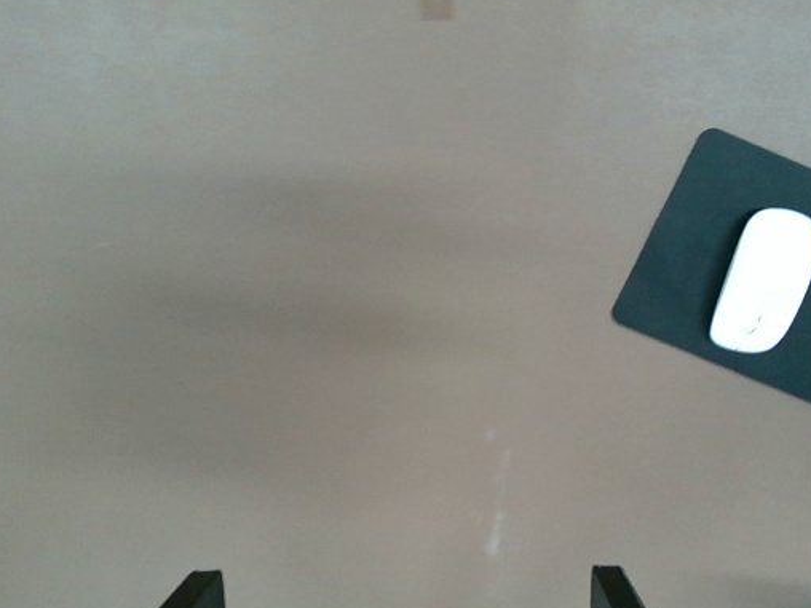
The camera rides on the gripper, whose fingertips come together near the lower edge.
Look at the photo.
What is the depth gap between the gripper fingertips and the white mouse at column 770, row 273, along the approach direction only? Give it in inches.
About 11.8 inches.
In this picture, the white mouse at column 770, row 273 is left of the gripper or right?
Right.
